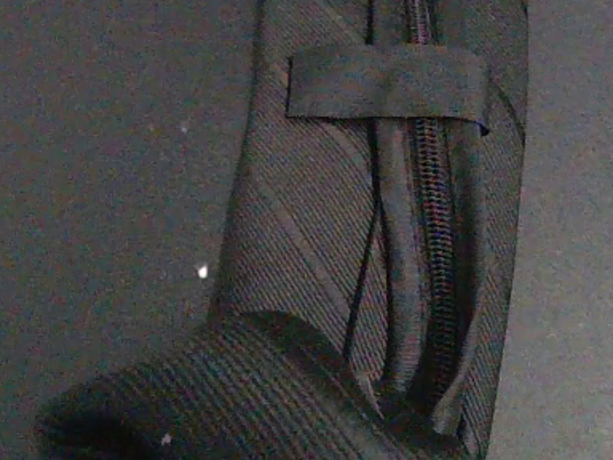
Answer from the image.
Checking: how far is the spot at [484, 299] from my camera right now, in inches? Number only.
4.5

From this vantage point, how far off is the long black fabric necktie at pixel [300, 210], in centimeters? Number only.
12.3

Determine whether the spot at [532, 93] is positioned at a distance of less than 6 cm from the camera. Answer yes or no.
No

